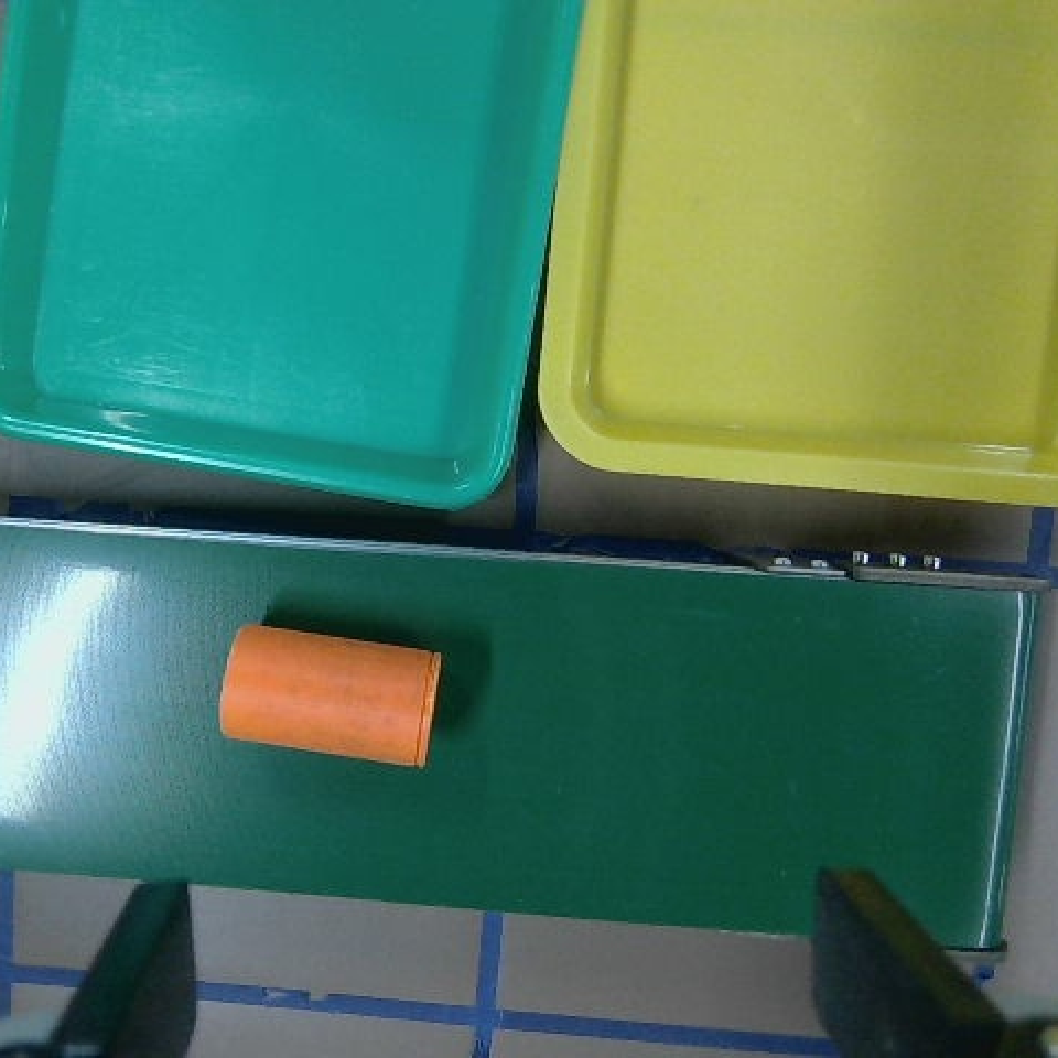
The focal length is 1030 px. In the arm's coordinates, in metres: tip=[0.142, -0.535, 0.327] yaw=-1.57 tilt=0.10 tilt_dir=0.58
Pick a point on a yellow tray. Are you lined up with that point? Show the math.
Yellow tray: at (836, 265)
Spot straight below the gripper: (488, 652)
Error right in the picture: about 0.160 m
Error up in the picture: about 0.164 m
Picture right, in the arm's axes = (cos(yaw), sin(yaw)) = (cos(-1.57), sin(-1.57)) = (0.001, -1.000)
Picture up, in the arm's axes = (-sin(yaw), cos(yaw)) = (1.000, 0.001)
Move = error right * picture right + error up * picture up = 0.160 * (0.001, -1.000) + 0.164 * (1.000, 0.001) = (0.164, -0.160) m
New position = tip + move = (0.142, -0.535) + (0.164, -0.160) = (0.306, -0.695) m
Length of the move = sqrt(0.164^2 + (-0.160)^2) = 0.229 m
Lined up (within 0.02 m)? 0.229 >= 0.02, so no
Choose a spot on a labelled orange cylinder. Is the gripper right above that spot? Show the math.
Labelled orange cylinder: at (300, 688)
Spot straight below the gripper: (488, 652)
Error right in the picture: about -0.073 m
Error up in the picture: about -0.010 m
Picture right, in the arm's axes = (cos(yaw), sin(yaw)) = (cos(-1.57), sin(-1.57)) = (0.001, -1.000)
Picture up, in the arm's axes = (-sin(yaw), cos(yaw)) = (1.000, 0.001)
Move = error right * picture right + error up * picture up = -0.073 * (0.001, -1.000) + (-0.010) * (1.000, 0.001) = (-0.010, 0.073) m
New position = tip + move = (0.142, -0.535) + (-0.010, 0.073) = (0.132, -0.462) m
Length of the move = sqrt((-0.010)^2 + 0.073^2) = 0.074 m
Lined up (within 0.02 m)? 0.074 >= 0.02, so no
